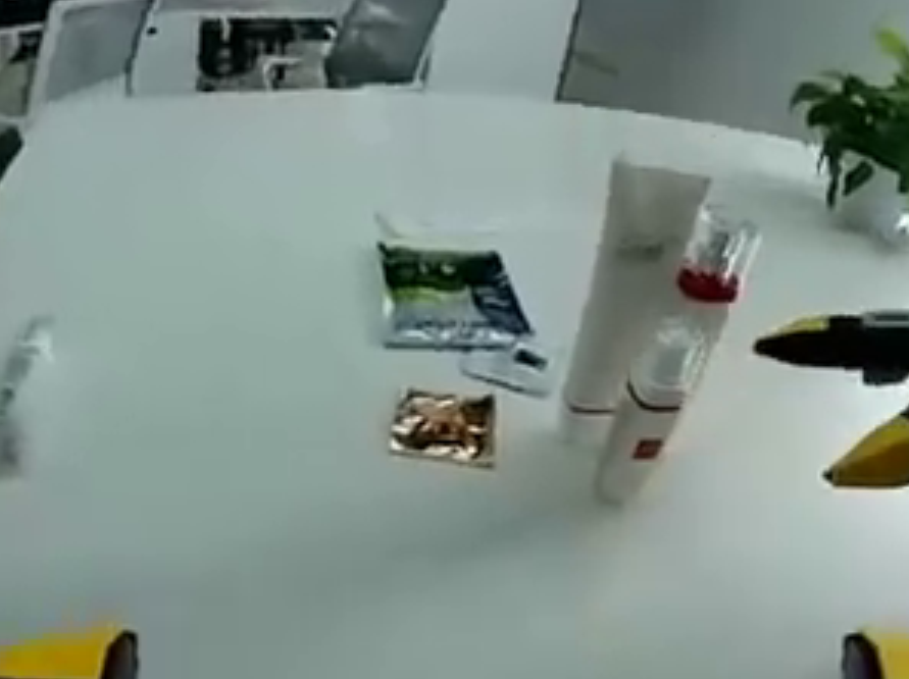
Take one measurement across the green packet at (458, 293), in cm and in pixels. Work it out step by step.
Physical span ~ 11.0 cm
Endpoints: (387, 293), (515, 293)
Span in pixels = 515 - 387 = 128 px
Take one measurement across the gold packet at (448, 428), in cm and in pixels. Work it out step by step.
Physical span ~ 6.6 cm
Endpoints: (393, 424), (497, 432)
Span in pixels = sqrt((497 - 393)**2 + (432 - 424)**2) = 104 px
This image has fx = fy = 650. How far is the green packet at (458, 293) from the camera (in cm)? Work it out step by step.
Distance from the camera = focal length * physical span / span in pixels = 650 * 11.0 / 128 = 55.9 cm
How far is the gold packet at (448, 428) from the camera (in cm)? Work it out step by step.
Distance from the camera = focal length * physical span / span in pixels = 650 * 6.6 / 104 = 41.2 cm
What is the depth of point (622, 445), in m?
0.347
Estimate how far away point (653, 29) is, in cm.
317.0
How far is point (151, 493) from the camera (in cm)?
31.7
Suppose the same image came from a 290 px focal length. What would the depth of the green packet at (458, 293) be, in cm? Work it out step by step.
Distance from the camera = focal length * physical span / span in pixels = 290 * 11.0 / 128 = 24.9 cm
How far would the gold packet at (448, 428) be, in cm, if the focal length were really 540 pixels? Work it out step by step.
Distance from the camera = focal length * physical span / span in pixels = 540 * 6.6 / 104 = 34.3 cm
